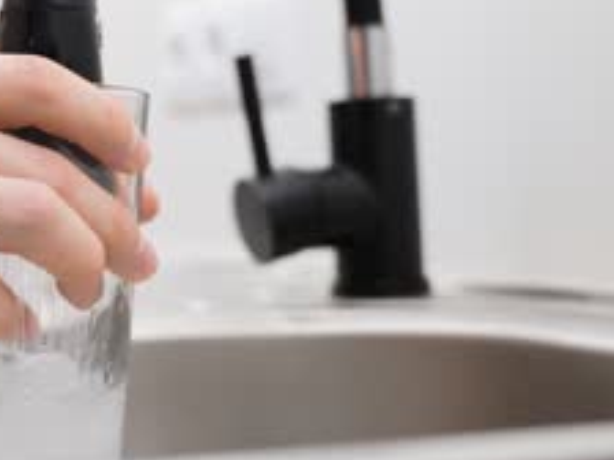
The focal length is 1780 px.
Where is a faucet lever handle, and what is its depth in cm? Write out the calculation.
Location: (253, 116)
Opposite edges: (242, 56), (264, 176)
Span in the image = sqrt((264 - 242)**2 + (176 - 56)**2) = 122 px
Real span ~ 6.4 cm
Depth = focal length * real span / span in the image = 1780 * 6.4 / 122 = 93.4 cm
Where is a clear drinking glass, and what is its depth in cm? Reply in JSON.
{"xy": [20, 373], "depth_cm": 68.5}
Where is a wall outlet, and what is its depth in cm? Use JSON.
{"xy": [226, 39], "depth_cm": 133.2}
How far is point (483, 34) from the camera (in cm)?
103.9
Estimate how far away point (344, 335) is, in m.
0.863
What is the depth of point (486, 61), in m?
1.037
